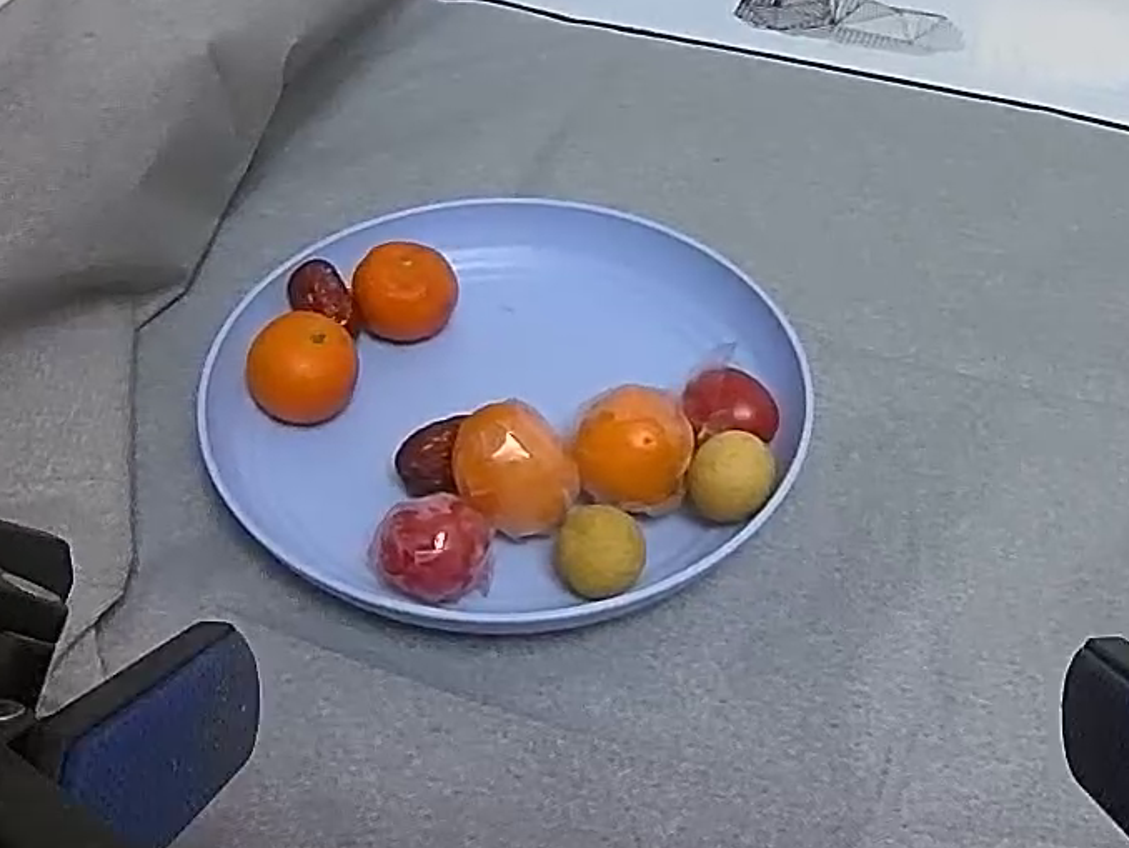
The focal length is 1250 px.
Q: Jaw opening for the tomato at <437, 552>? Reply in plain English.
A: 3.4 cm or so.
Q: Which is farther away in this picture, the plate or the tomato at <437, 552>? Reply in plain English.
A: The plate is further.
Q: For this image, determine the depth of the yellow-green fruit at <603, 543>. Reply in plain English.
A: Its depth is about 34.7 cm.
